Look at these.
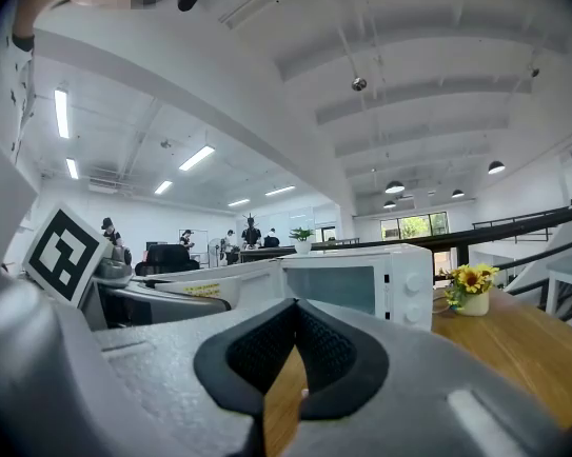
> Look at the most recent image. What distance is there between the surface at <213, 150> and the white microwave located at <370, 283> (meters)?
Roughly 3.20 m.
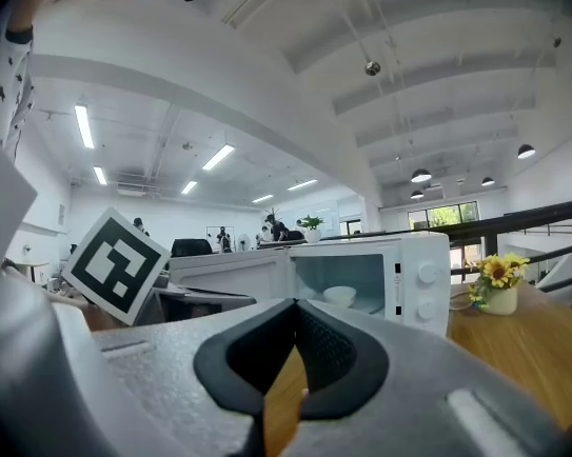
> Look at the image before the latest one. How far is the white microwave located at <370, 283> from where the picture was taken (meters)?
Roughly 0.56 m.
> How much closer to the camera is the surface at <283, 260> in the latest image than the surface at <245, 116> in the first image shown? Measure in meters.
0.90 m.
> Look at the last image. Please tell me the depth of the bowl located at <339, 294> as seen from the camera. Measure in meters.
Roughly 0.45 m.
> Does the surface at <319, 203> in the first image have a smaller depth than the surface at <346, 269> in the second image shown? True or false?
False.
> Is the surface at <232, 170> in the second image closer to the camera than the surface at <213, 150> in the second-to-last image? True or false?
False.
